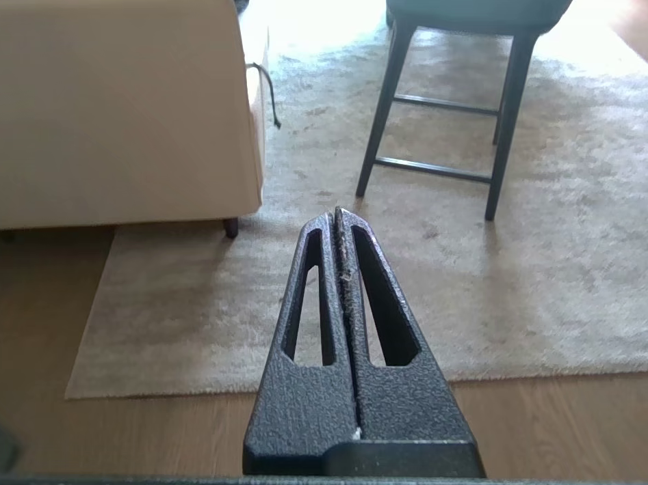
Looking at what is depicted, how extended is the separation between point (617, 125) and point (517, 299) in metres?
0.901

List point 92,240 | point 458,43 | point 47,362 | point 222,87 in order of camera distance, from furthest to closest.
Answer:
point 458,43 → point 92,240 → point 47,362 → point 222,87

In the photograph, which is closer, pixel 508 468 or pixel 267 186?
pixel 508 468

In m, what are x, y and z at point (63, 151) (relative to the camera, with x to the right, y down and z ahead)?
(-0.545, -0.191, 0.887)

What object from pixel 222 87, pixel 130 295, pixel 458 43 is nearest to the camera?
pixel 222 87

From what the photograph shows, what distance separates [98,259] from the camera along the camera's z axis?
1.167 m

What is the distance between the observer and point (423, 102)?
4.759 feet

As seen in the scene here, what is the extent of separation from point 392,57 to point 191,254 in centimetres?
71.8

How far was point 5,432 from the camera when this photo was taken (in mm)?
872

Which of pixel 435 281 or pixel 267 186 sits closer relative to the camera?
pixel 435 281

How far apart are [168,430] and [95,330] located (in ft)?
1.049

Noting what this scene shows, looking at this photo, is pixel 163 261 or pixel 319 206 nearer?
pixel 163 261

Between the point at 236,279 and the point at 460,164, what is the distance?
812 mm

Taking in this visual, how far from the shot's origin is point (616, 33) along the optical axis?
2.034 m

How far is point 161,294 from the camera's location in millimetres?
1091

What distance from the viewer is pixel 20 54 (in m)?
0.731

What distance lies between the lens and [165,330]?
1.027 metres

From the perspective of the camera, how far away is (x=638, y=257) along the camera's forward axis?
1.197 m

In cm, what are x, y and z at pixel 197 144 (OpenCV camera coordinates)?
(-26.7, -20.4, 90.5)

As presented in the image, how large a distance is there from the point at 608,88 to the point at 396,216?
43.61 inches

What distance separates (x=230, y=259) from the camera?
45.94 inches

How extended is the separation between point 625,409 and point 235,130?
3.247ft

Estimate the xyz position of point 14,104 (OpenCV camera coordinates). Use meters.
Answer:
(-0.588, -0.263, 0.799)
